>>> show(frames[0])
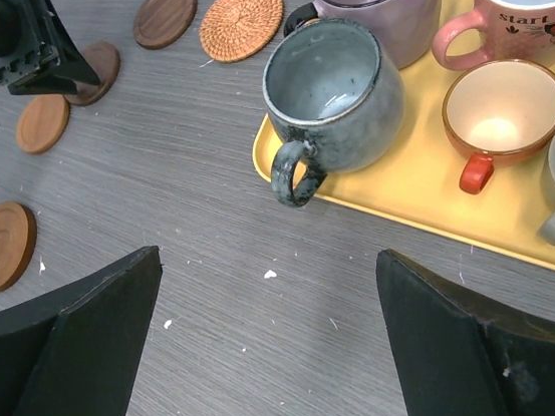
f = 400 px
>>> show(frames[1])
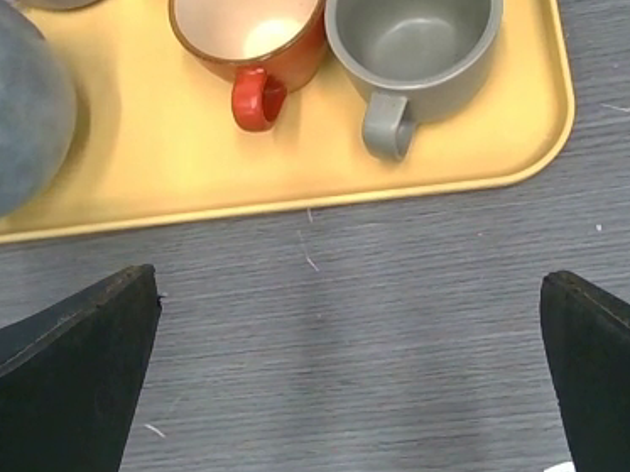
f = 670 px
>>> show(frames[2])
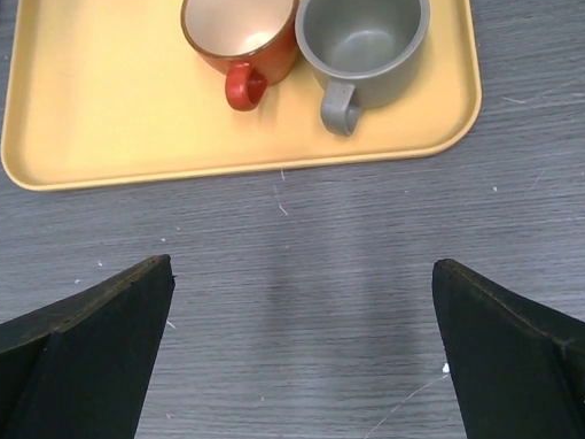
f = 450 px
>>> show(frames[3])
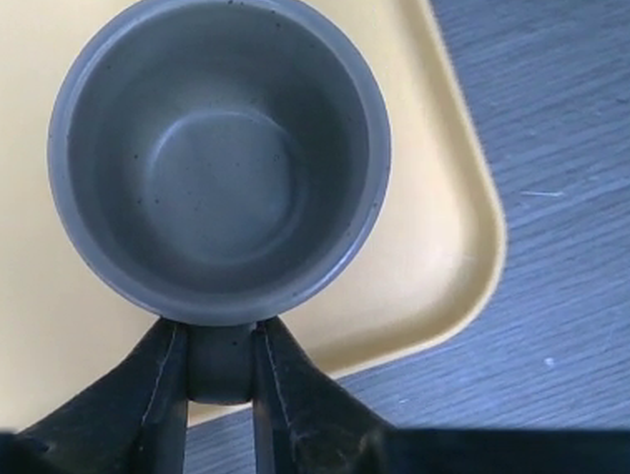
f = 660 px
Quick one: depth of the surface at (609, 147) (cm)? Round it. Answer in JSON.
{"value_cm": 22}

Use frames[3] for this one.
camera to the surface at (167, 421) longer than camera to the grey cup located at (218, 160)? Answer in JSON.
{"value": false}

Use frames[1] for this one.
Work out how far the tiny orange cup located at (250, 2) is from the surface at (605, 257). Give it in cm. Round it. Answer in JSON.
{"value_cm": 19}

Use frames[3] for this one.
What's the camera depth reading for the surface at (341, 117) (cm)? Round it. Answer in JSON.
{"value_cm": 14}

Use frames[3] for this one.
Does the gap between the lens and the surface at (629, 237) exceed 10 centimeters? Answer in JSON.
{"value": true}

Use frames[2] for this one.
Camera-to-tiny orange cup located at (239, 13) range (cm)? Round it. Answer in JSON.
{"value_cm": 26}

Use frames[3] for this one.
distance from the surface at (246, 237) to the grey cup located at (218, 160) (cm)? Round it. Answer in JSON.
{"value_cm": 2}

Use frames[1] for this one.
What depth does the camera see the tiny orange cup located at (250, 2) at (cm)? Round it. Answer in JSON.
{"value_cm": 29}

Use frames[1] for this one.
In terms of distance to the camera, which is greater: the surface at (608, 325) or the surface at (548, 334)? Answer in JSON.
{"value": "surface at (548, 334)"}

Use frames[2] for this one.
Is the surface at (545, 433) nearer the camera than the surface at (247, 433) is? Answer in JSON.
{"value": true}

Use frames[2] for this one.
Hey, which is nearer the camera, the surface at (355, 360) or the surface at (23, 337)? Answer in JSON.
{"value": "surface at (23, 337)"}

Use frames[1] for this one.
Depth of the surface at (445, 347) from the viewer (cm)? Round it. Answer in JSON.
{"value_cm": 27}

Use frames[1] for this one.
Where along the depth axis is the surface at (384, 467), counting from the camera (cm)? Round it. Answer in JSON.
{"value_cm": 26}

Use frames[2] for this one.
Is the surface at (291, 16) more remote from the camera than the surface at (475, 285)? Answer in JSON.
{"value": true}

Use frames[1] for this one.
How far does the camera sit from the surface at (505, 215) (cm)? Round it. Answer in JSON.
{"value_cm": 27}

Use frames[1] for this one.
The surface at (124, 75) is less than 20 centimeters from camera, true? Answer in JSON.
{"value": false}

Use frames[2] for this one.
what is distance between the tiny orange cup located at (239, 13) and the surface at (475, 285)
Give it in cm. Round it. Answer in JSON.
{"value_cm": 22}

